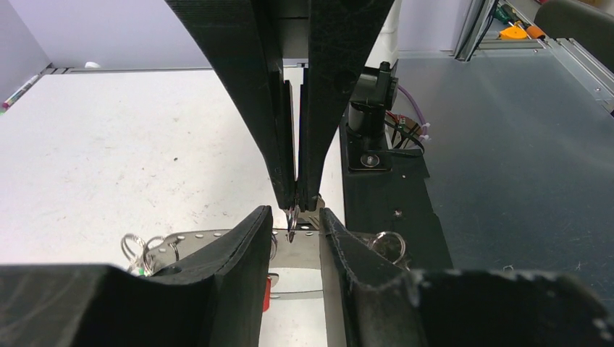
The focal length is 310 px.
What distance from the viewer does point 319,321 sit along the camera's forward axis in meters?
0.363

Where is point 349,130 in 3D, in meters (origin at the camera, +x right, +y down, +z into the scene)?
(0.078, -0.083, 0.555)

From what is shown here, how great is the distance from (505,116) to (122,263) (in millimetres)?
692

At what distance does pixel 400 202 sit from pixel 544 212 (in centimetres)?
20.7

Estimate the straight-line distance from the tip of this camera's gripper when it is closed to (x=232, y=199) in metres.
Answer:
0.354

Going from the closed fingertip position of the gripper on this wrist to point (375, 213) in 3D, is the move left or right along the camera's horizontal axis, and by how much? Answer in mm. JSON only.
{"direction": "right", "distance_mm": 107}

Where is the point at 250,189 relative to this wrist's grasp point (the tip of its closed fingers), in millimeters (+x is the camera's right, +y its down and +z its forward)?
(-82, 3, 348)

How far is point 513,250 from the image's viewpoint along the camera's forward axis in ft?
1.349

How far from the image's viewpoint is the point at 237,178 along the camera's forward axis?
1.691ft

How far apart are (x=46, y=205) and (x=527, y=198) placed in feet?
2.446

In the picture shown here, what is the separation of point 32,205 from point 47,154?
123 mm

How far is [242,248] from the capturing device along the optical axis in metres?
0.093

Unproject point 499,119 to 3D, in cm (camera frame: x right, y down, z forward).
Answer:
(36.6, -10.9, 58.7)

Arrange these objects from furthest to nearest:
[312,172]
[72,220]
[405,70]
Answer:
[405,70] → [72,220] → [312,172]

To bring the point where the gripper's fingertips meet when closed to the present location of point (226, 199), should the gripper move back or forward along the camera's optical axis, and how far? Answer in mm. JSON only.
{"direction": "forward", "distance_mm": 336}

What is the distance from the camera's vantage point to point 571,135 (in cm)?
55.0

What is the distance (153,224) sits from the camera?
1.512ft

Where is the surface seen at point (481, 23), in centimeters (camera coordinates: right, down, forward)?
(37.5, -32.8, 66.1)

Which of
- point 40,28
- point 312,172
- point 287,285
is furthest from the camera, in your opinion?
point 40,28

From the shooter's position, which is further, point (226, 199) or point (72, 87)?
point (72, 87)

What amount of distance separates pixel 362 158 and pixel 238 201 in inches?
8.36

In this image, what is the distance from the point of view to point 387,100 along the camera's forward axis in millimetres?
473

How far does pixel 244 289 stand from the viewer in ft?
0.288

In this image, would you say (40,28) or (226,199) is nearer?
(226,199)

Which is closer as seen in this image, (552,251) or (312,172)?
(312,172)

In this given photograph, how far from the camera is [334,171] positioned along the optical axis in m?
0.518

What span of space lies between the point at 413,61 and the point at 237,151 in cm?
47.3
